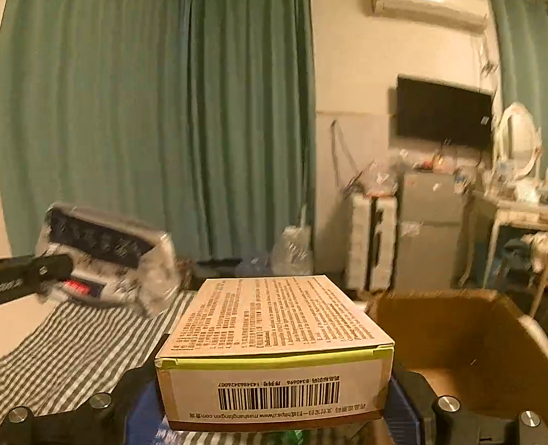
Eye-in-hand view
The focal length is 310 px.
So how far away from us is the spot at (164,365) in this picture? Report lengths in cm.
8.4 cm
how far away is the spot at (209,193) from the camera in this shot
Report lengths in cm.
227.6 cm
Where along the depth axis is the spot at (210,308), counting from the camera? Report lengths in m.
0.131 m
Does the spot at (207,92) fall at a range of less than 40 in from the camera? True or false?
False
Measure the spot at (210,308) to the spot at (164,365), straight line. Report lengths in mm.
48 mm
